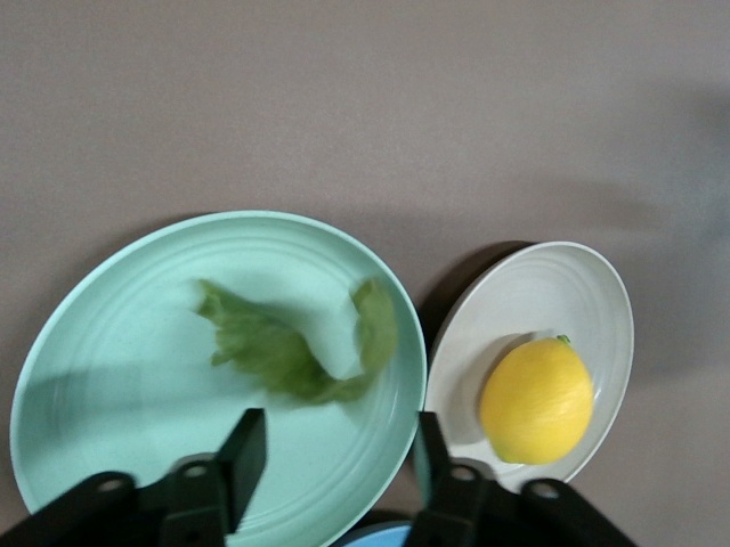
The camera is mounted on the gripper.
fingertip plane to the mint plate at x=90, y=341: 1.2 in
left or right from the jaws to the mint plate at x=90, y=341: left
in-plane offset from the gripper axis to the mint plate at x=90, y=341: 4.4 in to the left, 1.3 in up
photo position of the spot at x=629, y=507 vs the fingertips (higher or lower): lower
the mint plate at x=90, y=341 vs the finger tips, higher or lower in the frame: higher
